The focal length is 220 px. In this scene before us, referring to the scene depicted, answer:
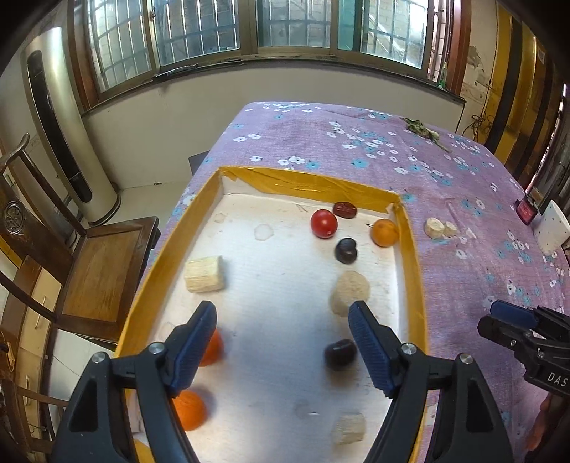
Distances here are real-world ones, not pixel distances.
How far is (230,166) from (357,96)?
116.9 cm

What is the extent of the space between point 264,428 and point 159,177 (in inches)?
72.18

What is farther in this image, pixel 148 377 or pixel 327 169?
pixel 327 169

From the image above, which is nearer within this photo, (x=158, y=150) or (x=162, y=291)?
(x=162, y=291)

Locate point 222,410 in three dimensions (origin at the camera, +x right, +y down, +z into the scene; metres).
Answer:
(-0.047, 0.131, 0.133)

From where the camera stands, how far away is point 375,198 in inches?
9.72

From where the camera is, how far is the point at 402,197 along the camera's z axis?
11.50 inches

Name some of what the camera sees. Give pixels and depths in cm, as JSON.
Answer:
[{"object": "orange citrus fruit", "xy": [384, 232], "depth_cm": 22.0}, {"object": "dark plum", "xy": [346, 250], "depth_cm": 21.1}, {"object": "dark red date", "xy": [345, 209], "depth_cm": 25.1}, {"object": "white floor", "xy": [134, 207], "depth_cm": 143.9}, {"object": "red tomato", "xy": [323, 223], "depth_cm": 22.6}]

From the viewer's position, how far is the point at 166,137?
1.231 m

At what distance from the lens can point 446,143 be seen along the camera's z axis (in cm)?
45.4

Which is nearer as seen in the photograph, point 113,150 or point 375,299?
point 375,299

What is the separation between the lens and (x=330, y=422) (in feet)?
0.423

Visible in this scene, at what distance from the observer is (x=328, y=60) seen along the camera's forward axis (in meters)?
0.842

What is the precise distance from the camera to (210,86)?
0.978m

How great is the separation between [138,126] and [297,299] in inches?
64.61

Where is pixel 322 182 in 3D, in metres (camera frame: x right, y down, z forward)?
(0.049, -0.075, 0.250)

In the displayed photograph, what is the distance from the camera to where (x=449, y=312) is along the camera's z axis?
181 mm

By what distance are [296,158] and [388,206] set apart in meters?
0.179
